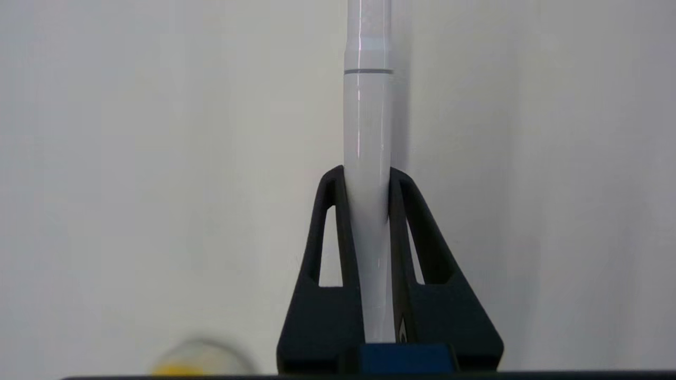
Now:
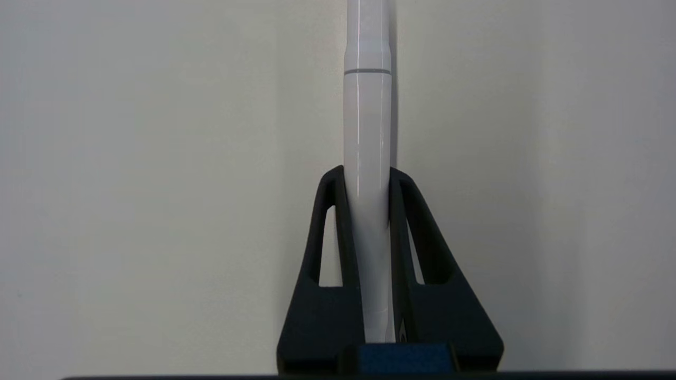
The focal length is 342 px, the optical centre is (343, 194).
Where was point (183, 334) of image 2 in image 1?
out of view
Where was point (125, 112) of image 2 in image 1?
out of view
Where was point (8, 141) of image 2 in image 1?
out of view
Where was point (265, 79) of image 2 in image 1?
out of view
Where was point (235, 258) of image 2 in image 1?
out of view
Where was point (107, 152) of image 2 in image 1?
out of view
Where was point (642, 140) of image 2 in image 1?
out of view
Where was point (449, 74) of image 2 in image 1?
out of view
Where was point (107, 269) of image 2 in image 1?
out of view
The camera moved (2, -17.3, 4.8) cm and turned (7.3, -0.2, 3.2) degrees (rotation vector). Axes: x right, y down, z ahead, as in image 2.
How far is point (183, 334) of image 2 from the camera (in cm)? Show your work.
Same point in image 1: out of view, so can't triangulate
Estimated depth ≈ 15.3 cm
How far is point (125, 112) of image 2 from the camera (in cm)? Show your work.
Same point in image 1: out of view, so can't triangulate
Estimated depth ≈ 16.1 cm
